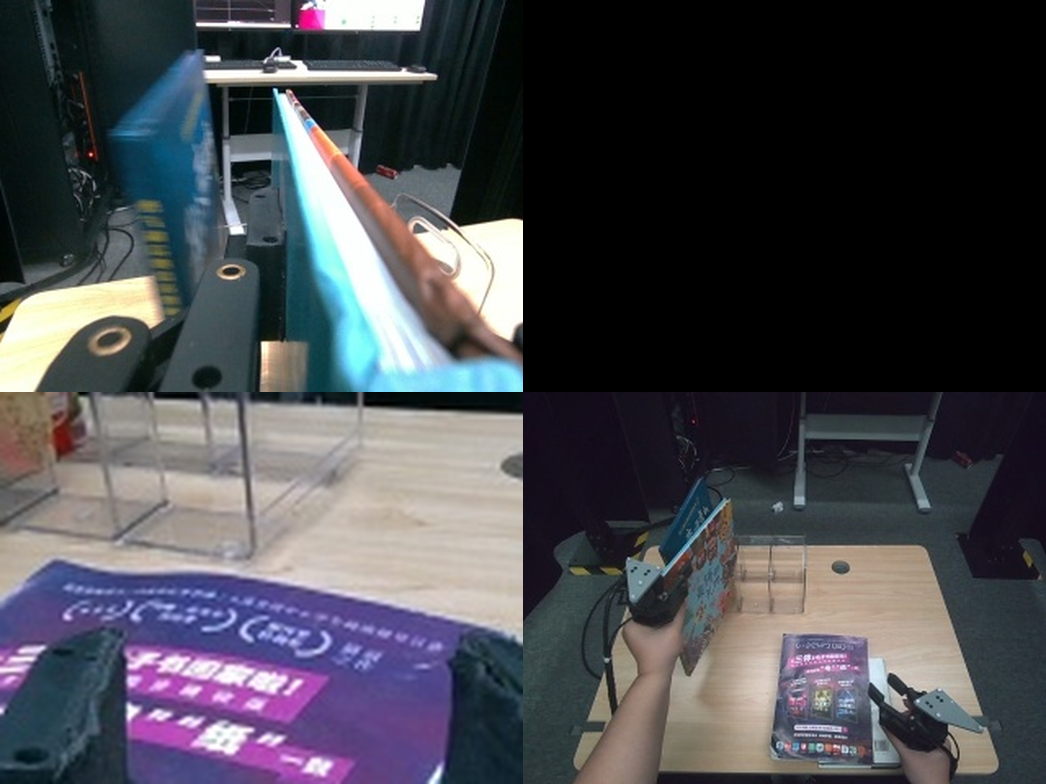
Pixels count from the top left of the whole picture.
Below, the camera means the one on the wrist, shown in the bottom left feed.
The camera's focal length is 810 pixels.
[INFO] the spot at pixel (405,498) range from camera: 0.445 m
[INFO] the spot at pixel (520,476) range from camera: 0.458 m
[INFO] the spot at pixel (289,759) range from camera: 0.197 m
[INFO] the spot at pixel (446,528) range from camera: 0.410 m
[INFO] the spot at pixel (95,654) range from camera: 0.099 m
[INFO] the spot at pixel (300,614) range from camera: 0.256 m
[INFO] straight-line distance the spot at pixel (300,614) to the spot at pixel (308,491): 0.200 m
